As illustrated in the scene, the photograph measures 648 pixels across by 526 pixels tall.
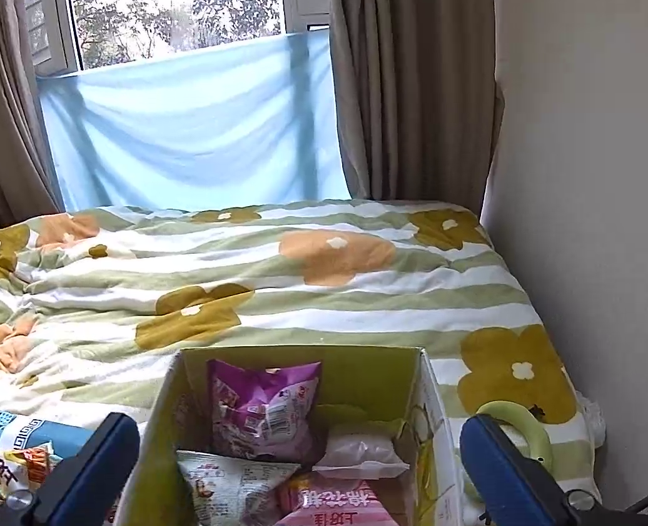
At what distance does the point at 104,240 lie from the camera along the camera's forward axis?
1107mm

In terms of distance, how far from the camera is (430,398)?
1.058 ft

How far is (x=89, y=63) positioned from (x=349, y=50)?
3.362 feet

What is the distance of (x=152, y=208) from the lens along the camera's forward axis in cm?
151.4

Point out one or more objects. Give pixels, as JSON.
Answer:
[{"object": "pale green ring", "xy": [524, 433]}]

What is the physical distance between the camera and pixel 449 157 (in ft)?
4.35

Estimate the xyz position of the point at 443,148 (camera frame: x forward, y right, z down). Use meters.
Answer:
(1.321, 0.439, -0.424)

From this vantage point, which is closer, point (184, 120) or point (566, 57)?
point (566, 57)

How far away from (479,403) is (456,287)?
337 millimetres

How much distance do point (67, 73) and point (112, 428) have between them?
1706 millimetres

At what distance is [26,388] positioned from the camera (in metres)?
0.67

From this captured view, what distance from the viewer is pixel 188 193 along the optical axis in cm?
150.4

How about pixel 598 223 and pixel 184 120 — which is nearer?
pixel 598 223

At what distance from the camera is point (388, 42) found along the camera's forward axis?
107.2cm

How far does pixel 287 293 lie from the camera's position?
0.91m

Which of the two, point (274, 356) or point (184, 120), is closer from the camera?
point (274, 356)

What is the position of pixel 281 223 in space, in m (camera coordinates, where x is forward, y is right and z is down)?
(1.155, -0.126, -0.121)

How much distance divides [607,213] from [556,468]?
53.7 cm
